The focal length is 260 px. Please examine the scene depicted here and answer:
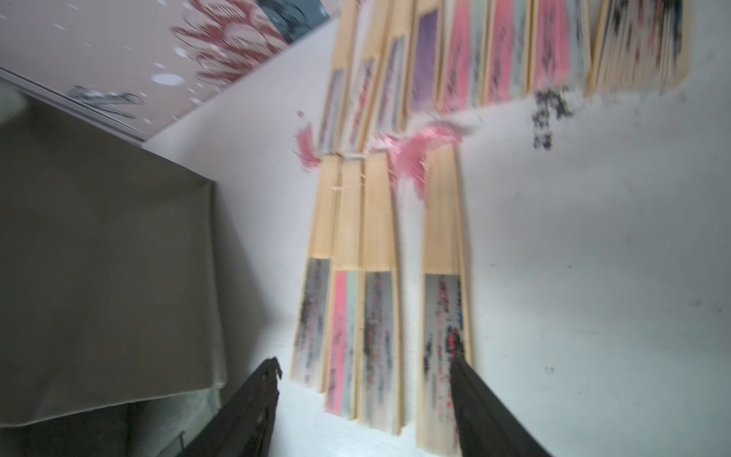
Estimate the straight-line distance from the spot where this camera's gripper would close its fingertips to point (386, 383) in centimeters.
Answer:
11.7

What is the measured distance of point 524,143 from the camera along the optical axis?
0.188 metres

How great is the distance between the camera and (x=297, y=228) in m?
0.290

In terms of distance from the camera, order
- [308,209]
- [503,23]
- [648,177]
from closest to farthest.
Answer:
[648,177] < [503,23] < [308,209]

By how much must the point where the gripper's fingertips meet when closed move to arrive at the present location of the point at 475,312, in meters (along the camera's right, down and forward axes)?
(0.078, 0.005, 0.084)

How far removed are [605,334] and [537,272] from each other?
0.141ft

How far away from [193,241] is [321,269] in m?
0.185

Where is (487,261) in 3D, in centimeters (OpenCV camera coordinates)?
(8.9, 2.3, 18.2)

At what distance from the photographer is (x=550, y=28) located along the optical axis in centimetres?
18.9

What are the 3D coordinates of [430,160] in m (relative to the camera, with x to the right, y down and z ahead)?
(0.058, -0.053, 0.223)

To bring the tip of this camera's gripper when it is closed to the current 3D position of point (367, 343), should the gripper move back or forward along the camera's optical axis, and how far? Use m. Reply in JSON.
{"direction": "forward", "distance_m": 0.112}

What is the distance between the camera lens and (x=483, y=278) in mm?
181

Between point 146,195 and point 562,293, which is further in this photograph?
point 146,195

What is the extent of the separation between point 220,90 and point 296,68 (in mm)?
260

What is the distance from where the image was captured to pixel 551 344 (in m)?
0.154

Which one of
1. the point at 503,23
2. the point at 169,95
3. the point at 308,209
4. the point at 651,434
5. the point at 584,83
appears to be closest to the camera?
the point at 651,434

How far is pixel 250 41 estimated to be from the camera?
16.95 inches

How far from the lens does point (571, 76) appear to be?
17.6 cm

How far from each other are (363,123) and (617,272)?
223mm

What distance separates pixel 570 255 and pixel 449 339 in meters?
0.092

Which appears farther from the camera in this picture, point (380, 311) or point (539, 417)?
point (380, 311)

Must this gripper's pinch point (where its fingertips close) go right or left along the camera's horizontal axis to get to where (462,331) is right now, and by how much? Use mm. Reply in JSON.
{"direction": "right", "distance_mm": 69}

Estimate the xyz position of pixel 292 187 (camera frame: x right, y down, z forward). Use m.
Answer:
(-0.085, -0.044, 0.311)

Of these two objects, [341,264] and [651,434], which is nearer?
[651,434]

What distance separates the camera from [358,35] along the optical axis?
0.306 m

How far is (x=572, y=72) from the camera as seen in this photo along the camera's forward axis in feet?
0.574

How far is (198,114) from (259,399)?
58.7 cm
